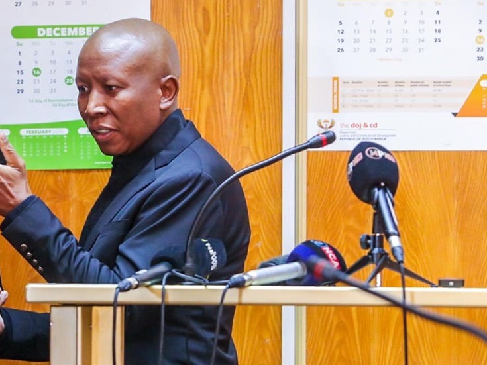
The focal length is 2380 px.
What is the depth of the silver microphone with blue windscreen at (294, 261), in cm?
350.2
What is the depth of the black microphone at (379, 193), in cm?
349.3
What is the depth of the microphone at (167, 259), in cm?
357.1
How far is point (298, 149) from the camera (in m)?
3.529
